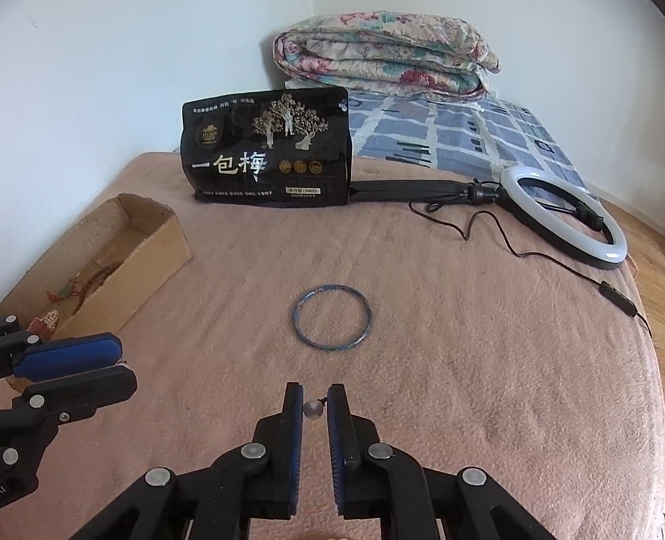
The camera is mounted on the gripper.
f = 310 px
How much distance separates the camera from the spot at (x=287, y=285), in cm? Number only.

29.8

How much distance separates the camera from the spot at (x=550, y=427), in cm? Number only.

18.2

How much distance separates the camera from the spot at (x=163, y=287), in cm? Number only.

30.4

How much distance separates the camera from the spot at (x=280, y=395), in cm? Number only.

21.8

